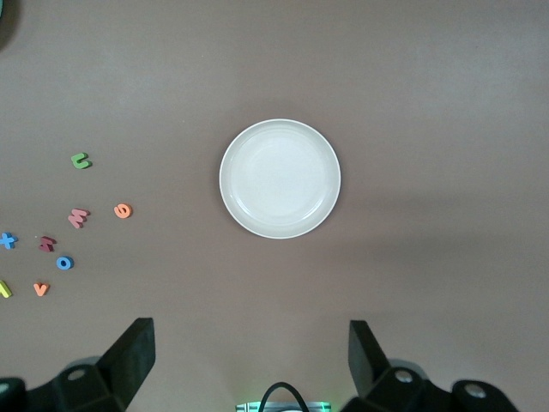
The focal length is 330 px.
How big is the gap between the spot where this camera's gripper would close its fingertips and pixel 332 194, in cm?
41.1

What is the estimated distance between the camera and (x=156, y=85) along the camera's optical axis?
1.740 feet

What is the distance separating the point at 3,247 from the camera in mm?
595

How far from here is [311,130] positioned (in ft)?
1.714

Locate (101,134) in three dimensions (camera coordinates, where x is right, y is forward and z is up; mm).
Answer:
(-291, 549, 121)

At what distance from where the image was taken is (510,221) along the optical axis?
1.906ft

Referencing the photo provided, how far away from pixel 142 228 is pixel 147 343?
0.480m

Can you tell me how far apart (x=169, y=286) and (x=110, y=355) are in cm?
52.4

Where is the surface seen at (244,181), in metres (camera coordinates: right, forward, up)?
(-0.054, 0.562, 0.044)

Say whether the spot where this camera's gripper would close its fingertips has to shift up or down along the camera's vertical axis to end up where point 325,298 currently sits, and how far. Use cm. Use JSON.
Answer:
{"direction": "down", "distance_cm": 10.9}

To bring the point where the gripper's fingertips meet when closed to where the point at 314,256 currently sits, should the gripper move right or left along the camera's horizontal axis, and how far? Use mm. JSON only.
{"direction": "right", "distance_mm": 79}

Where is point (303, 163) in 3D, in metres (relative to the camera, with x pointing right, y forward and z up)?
(0.044, 0.556, 0.073)

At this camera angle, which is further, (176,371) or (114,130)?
(176,371)

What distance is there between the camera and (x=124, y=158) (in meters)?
0.558

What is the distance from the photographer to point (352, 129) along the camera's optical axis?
1.793ft

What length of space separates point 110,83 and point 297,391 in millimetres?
659

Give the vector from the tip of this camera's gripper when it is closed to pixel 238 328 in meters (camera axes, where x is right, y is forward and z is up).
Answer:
(-0.063, 0.468, -0.171)

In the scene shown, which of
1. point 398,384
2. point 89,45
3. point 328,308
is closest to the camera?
point 398,384

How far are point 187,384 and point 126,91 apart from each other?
56.1cm

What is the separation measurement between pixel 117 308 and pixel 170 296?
10.7 cm

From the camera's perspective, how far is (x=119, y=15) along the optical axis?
50.7 centimetres

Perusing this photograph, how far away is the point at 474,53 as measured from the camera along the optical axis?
0.519 metres

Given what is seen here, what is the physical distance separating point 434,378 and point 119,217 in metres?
0.678

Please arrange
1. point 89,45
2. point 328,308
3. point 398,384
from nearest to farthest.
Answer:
1. point 398,384
2. point 89,45
3. point 328,308

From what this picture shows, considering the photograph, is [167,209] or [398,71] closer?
[398,71]

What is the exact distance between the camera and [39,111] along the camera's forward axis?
1.771ft
